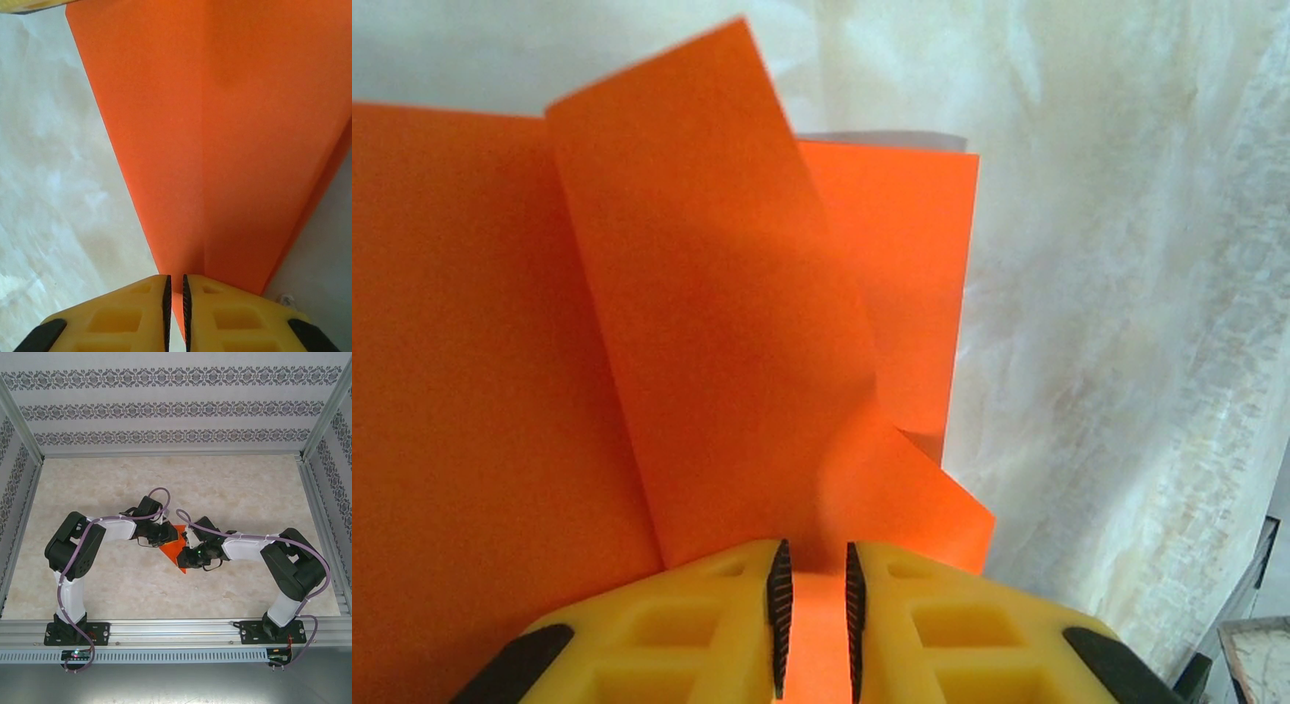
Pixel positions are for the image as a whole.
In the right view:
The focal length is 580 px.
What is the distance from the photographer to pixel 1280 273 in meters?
0.292

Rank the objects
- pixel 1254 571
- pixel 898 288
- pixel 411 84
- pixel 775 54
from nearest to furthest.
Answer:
pixel 411 84
pixel 775 54
pixel 898 288
pixel 1254 571

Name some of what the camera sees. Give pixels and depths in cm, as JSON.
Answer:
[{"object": "paper", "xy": [485, 366], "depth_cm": 5.7}]

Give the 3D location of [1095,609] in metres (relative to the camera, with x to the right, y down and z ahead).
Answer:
(0.111, 0.099, 0.224)

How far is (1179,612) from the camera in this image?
34.2 centimetres

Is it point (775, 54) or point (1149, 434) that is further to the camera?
point (1149, 434)

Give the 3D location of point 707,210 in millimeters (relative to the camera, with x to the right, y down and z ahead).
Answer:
(-12, -17, 67)

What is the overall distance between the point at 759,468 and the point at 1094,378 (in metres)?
0.120

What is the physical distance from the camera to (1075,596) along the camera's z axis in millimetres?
204

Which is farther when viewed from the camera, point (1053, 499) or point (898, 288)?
point (1053, 499)

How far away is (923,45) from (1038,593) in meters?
0.160

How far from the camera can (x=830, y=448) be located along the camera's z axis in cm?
9.0

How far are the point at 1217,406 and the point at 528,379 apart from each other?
30.9cm

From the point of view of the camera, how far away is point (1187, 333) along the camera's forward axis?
0.213 metres

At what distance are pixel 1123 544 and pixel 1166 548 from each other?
7.4 cm

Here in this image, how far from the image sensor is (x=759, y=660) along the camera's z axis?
6.7cm

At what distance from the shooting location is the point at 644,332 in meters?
0.067

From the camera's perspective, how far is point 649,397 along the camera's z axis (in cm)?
6.9
